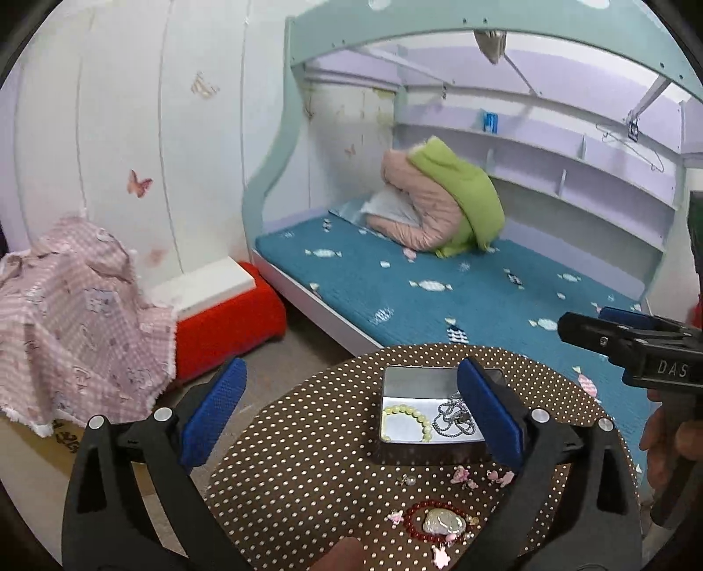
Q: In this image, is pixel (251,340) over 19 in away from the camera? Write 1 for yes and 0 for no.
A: 1
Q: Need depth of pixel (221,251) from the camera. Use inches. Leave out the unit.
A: 49.9
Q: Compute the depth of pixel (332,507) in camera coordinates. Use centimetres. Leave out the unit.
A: 19.9
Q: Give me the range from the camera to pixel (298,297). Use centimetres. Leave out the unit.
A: 110.9
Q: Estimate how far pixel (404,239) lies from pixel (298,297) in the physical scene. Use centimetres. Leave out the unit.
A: 58.1
